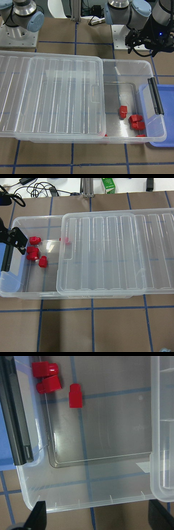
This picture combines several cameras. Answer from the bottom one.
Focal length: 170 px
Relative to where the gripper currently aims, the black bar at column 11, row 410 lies 126 mm to the left and 97 mm up.
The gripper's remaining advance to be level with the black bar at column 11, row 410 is 117 mm.
